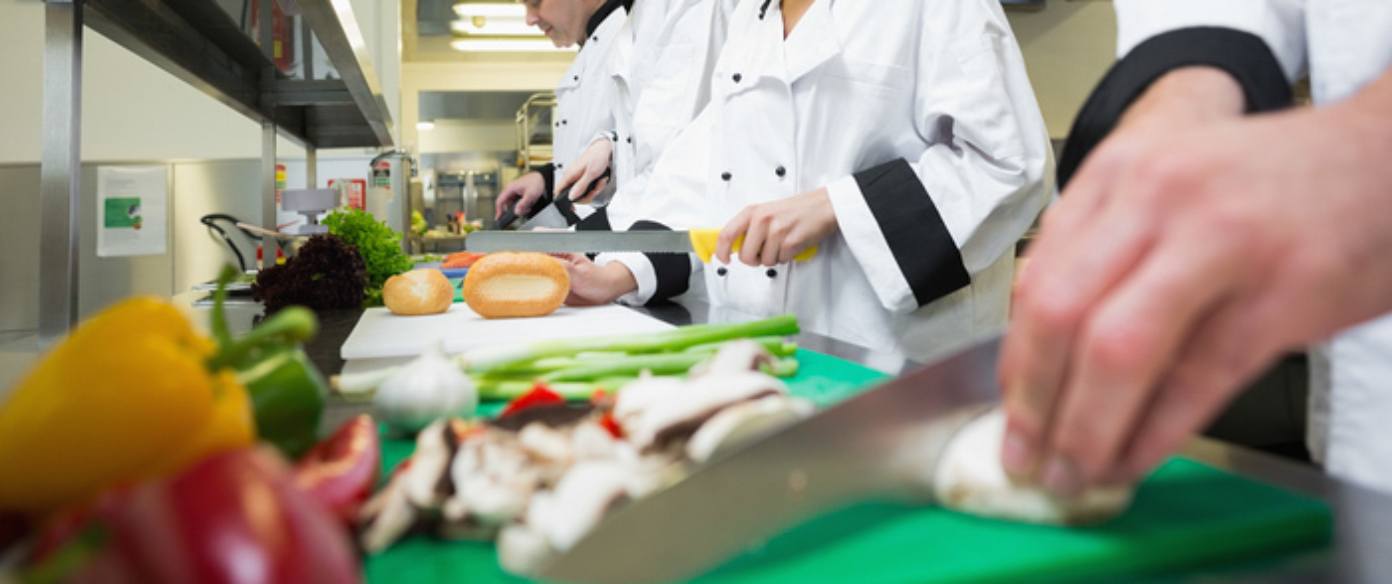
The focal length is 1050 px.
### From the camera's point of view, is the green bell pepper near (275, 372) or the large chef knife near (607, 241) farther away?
the large chef knife

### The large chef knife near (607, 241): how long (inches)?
13.8 in

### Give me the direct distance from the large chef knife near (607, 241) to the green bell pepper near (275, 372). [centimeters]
57.8 cm

